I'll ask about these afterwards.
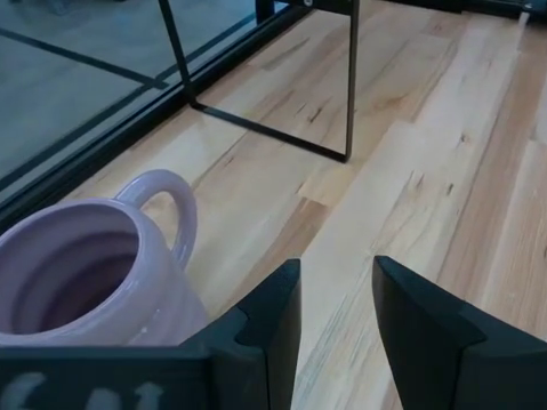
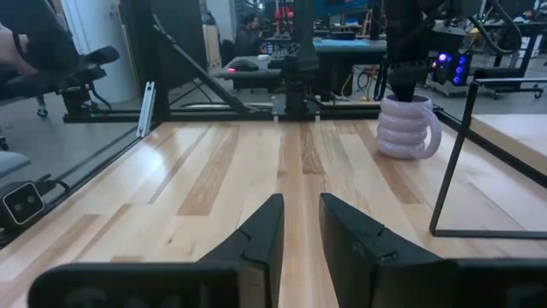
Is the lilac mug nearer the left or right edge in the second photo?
right
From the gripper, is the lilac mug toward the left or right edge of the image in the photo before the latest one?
left
